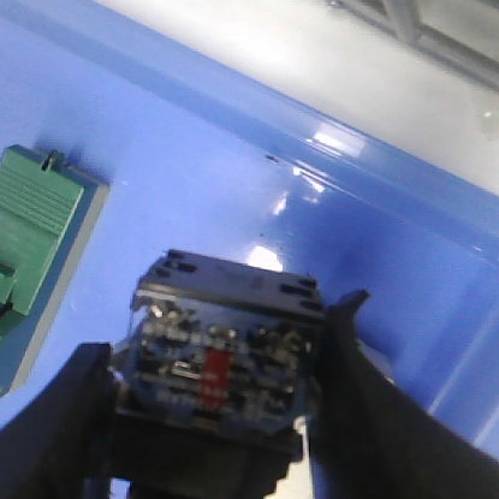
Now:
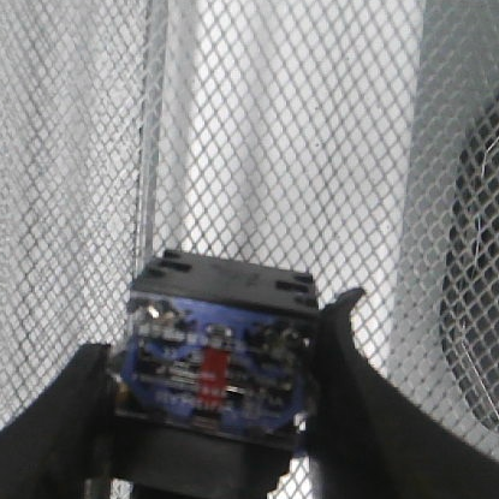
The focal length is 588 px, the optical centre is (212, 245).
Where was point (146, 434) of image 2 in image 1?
moved
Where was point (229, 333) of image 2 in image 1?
moved
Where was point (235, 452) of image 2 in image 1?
moved
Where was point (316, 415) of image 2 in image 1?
on the gripper
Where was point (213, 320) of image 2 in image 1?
moved
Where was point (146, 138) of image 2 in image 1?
out of view
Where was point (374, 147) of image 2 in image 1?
out of view
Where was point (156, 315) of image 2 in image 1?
moved
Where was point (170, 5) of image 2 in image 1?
out of view
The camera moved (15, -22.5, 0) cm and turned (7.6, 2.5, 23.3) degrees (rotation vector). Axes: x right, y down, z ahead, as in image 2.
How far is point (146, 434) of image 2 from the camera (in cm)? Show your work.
Match in image 1: it moved, so can't triangulate
Estimated depth ≈ 10.7 cm
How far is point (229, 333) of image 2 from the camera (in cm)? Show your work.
Match in image 1: it moved, so can't triangulate
Estimated depth ≈ 10.4 cm
